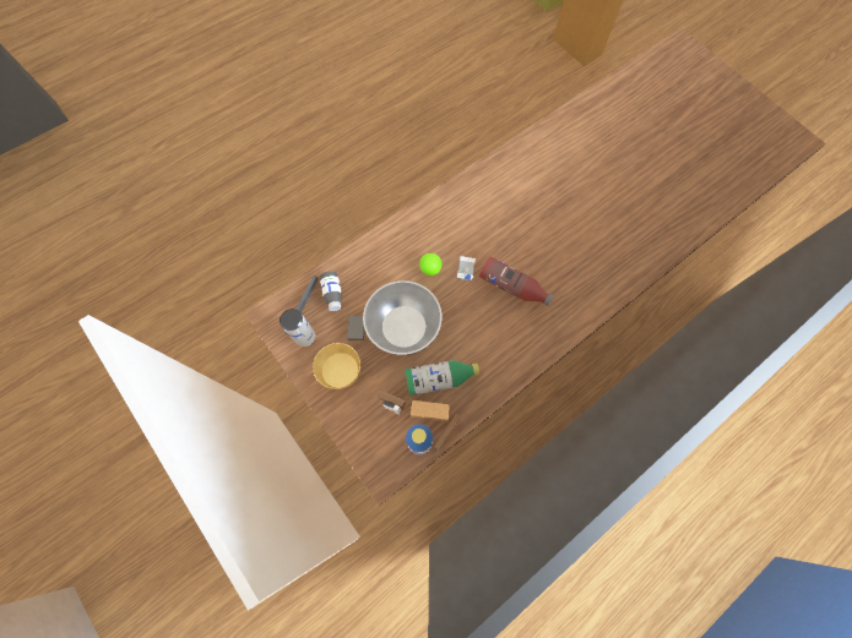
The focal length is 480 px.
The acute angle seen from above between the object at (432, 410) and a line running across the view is 7°.
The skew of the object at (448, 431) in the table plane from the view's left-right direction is 56°.
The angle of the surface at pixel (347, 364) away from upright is 89°.
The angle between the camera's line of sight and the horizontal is 70°.
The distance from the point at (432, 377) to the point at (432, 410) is 7.9 cm.
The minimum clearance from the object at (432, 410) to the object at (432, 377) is 1.2 cm.
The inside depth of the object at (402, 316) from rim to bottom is 7.0 cm.
